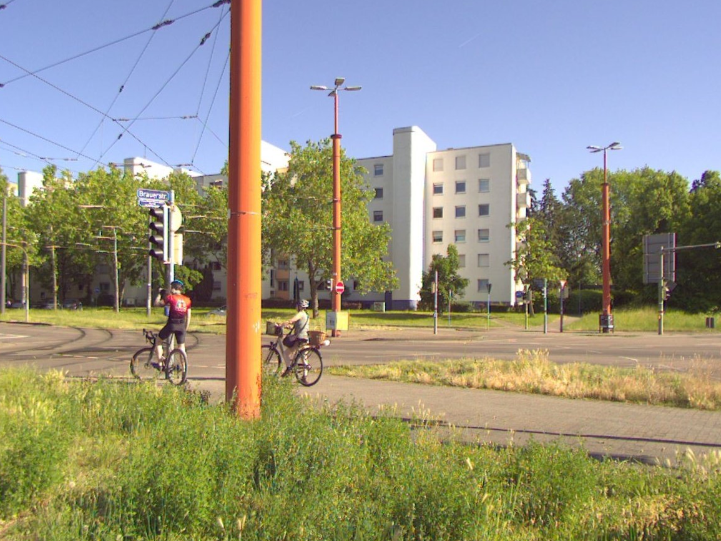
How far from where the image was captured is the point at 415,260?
240 feet

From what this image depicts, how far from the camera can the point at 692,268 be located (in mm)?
63480

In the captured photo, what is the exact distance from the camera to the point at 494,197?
73093 millimetres

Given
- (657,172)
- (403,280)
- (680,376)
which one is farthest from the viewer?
(657,172)

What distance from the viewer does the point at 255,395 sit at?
7399 millimetres

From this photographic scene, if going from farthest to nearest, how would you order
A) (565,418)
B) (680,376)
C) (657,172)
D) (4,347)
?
(657,172), (4,347), (680,376), (565,418)

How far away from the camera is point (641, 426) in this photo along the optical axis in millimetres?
7990

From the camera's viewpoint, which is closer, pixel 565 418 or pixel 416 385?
pixel 565 418

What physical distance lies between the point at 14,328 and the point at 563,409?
29.7 metres

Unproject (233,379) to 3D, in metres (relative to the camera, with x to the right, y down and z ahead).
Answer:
(-1.56, 1.29, 7.37)

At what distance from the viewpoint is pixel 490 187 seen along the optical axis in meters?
73.3

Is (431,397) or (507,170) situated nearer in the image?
(431,397)

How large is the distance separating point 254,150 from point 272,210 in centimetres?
4615

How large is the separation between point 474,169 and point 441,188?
416 centimetres

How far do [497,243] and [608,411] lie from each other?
65.0 m

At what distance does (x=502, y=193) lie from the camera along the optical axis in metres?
72.8

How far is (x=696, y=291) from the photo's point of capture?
6248 cm

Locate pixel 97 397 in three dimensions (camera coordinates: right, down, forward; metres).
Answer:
(-3.31, 1.52, 7.32)

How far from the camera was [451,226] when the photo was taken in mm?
74609

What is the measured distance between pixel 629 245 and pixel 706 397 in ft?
255

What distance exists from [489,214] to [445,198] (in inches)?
216

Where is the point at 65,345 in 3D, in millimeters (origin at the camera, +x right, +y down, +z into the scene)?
(-10742, 2604, 21182)

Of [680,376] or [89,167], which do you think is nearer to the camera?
[680,376]
